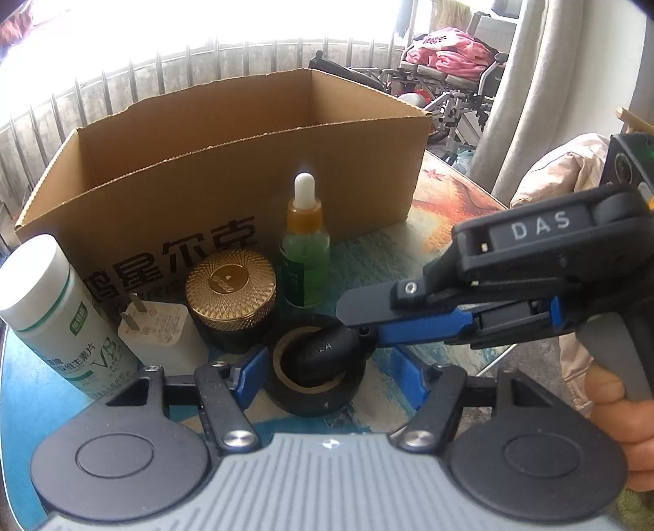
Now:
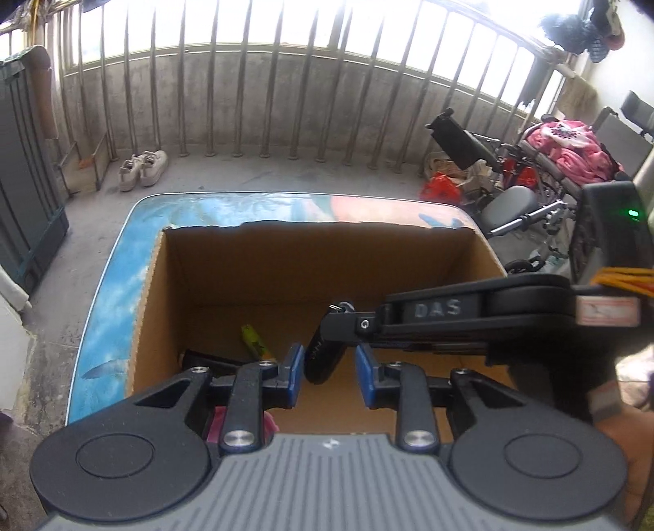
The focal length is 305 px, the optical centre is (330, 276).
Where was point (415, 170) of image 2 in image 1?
hidden
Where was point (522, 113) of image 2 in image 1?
[400, 47]
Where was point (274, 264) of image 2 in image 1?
[158, 136]
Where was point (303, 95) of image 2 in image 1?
hidden
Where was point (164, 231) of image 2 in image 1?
[77, 131]
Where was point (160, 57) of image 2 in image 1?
[60, 101]
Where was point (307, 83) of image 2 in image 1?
[194, 80]
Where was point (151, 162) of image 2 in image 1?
hidden
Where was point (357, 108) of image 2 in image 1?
hidden
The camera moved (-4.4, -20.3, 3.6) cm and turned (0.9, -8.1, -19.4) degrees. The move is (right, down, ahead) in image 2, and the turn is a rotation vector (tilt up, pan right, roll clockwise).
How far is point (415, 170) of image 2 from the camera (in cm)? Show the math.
Match in image 1: hidden, so can't triangulate
Estimated depth ≈ 170.4 cm
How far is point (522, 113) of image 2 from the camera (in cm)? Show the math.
Match in image 1: (400, 47)
Lens distortion: too large to triangulate
Estimated depth ≈ 136.8 cm
